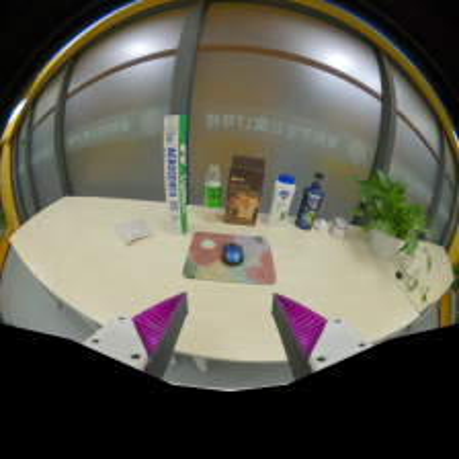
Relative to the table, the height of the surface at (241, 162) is nine inches.
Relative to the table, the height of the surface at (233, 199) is four inches.
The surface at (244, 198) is four inches above the table.
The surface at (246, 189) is six inches above the table.
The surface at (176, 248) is zero inches above the table.
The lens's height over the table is fifteen inches.
